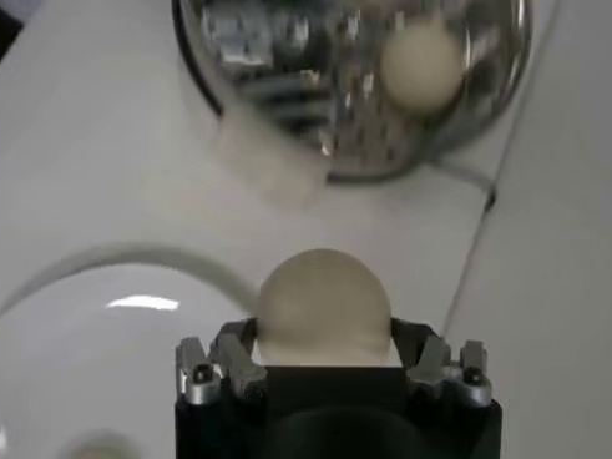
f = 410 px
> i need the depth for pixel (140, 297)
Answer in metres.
0.430 metres
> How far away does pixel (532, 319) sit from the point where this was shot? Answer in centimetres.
49.0 centimetres
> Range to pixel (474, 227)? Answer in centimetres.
57.4 centimetres
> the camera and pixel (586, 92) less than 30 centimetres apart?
no
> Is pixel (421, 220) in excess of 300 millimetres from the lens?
yes
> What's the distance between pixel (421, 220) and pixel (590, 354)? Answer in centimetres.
24.9 centimetres
